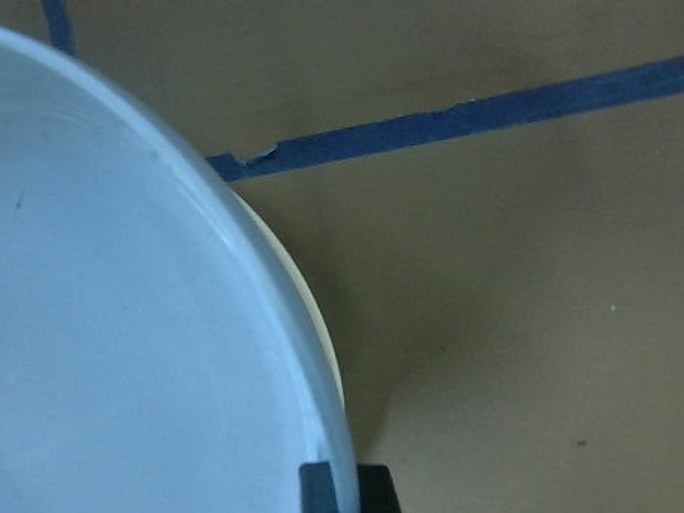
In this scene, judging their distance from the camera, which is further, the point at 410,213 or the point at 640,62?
the point at 410,213

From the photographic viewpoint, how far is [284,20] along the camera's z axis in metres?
0.23

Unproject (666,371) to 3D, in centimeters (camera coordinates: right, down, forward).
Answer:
(10.0, 3.6, 22.4)

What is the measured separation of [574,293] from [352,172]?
0.08 meters

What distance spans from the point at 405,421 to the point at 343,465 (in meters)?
0.11

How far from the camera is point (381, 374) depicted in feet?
0.81

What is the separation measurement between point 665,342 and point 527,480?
0.212ft

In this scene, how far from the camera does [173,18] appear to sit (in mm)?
236

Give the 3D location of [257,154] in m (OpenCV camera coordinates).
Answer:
(-0.029, -0.035, 0.239)

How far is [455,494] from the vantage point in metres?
0.25

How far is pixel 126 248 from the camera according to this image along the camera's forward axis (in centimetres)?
15.9

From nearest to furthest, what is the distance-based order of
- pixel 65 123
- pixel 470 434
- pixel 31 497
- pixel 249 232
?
pixel 249 232 → pixel 65 123 → pixel 31 497 → pixel 470 434

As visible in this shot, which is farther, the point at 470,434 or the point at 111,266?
the point at 470,434

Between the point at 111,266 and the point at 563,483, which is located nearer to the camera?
the point at 111,266

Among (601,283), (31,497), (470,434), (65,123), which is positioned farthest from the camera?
(470,434)

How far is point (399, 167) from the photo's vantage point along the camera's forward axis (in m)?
0.23

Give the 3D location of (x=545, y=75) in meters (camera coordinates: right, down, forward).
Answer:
(0.061, -0.054, 0.213)

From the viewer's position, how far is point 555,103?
0.21 metres

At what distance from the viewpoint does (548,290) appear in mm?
227

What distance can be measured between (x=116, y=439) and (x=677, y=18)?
19.1cm

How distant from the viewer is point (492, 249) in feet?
0.75

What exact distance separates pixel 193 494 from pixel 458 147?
0.13 m
